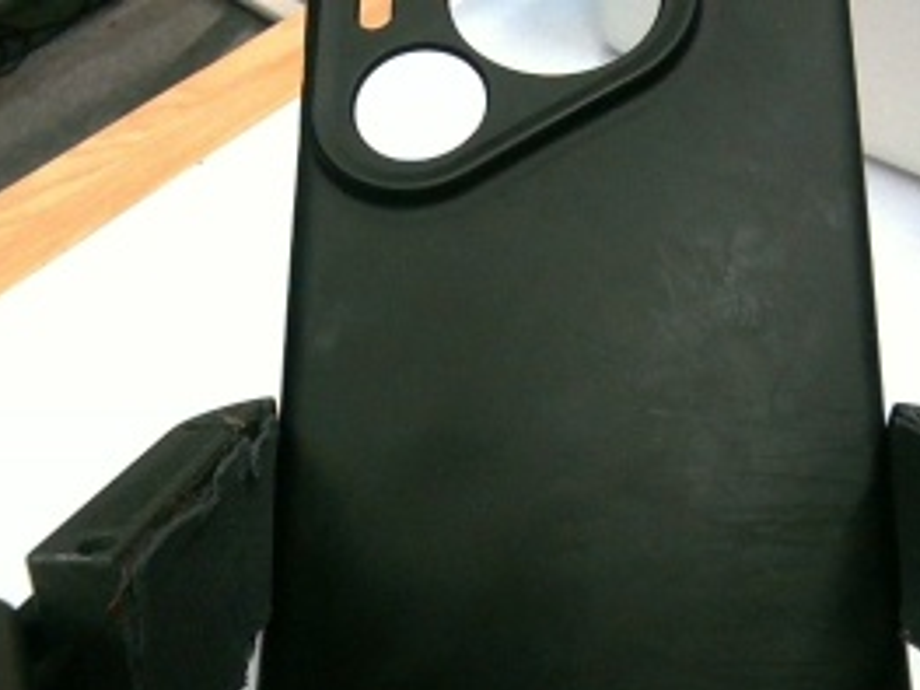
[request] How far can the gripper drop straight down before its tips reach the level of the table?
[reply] To bring its tips level with the table, the hand must descend 10.8 centimetres.
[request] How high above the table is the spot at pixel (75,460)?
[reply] Relative to the table, the height of the spot at pixel (75,460) is 0.0 centimetres.
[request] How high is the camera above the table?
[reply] The lens's height over the table is 20.7 centimetres.
